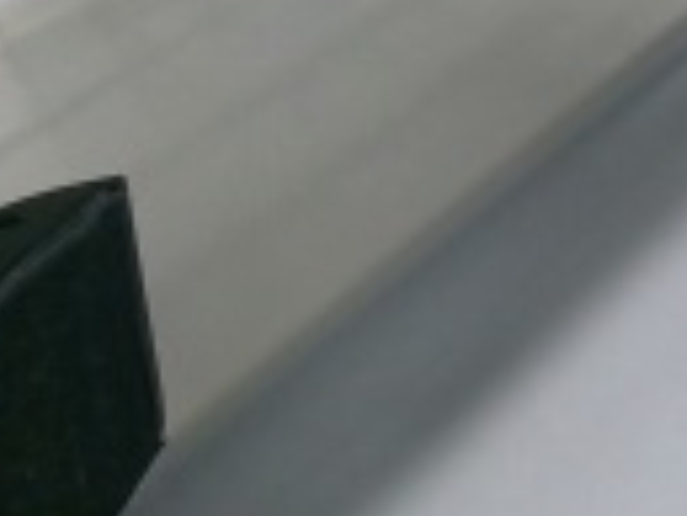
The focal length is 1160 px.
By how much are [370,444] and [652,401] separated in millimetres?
68

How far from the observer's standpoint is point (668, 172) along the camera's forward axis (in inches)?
12.41

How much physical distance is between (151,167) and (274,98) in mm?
39

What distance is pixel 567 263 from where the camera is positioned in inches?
11.79

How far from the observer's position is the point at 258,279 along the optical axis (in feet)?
0.95

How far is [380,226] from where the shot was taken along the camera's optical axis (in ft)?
0.97

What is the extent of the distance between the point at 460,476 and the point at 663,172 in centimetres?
10.9

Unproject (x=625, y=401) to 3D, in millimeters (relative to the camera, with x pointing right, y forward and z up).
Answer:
(68, 272, -35)

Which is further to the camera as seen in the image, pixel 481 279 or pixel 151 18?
pixel 151 18

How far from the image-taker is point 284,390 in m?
0.28

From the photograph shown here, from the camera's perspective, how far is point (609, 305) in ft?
0.95

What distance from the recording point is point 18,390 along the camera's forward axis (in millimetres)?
83

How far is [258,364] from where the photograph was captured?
10.74 inches

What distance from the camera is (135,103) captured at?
1.091 feet

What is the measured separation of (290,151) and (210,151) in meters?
0.02

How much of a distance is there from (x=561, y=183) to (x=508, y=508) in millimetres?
99

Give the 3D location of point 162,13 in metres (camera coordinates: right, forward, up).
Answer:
(-0.051, 0.357, 0.072)

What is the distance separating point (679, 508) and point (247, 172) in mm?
140

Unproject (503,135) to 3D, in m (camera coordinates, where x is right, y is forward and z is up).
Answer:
(0.044, 0.311, 0.033)

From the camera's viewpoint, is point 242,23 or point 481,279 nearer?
point 481,279
